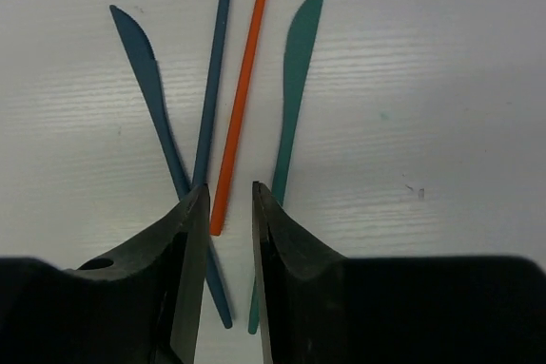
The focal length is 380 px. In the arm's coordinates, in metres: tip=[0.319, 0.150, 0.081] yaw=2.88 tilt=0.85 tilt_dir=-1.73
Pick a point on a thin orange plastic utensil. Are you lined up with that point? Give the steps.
Thin orange plastic utensil: pixel (225, 175)
Spot straight below the gripper: (246, 176)
Error right in the image ≈ -0.011 m
Error up in the image ≈ 0.001 m
Image right, in the arm's axes = (cos(yaw), sin(yaw)) = (cos(2.88), sin(2.88)) = (-0.966, 0.259)
Image up, in the arm's axes = (-sin(yaw), cos(yaw)) = (-0.259, -0.966)
Move = error right * image right + error up * image up = -0.011 * (-0.966, 0.259) + 0.001 * (-0.259, -0.966) = (0.010, -0.004) m
Goal = tip + move = (0.319, 0.150) + (0.010, -0.004) = (0.329, 0.146) m
Length of the move = sqrt(0.010^2 + (-0.004)^2) = 0.011 m
Lined up (within 0.02 m)? 0.011 < 0.02, so yes
